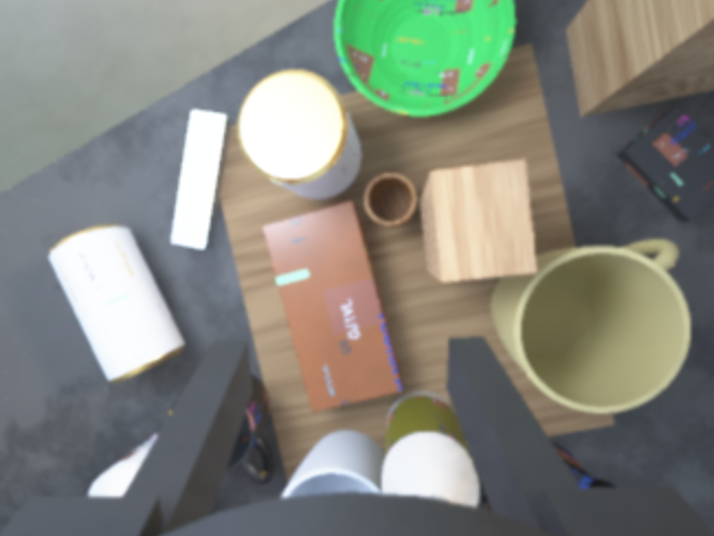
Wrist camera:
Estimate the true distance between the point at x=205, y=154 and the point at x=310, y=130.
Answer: 14 cm
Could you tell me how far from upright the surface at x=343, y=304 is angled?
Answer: 90 degrees
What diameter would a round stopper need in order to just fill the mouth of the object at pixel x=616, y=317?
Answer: 9 cm
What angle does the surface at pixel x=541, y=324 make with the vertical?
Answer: 90 degrees
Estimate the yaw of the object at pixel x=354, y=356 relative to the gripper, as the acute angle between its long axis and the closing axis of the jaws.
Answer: 76 degrees
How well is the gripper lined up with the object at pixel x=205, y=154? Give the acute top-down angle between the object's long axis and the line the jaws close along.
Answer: 79 degrees
